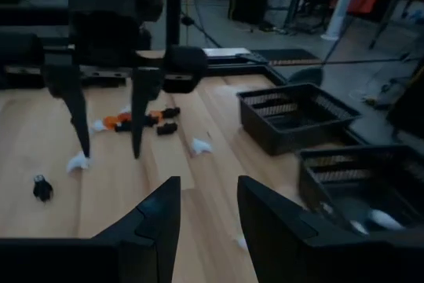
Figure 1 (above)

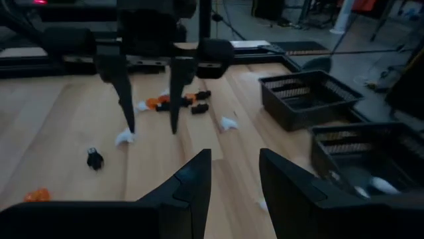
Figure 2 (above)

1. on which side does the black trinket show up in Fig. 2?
Left.
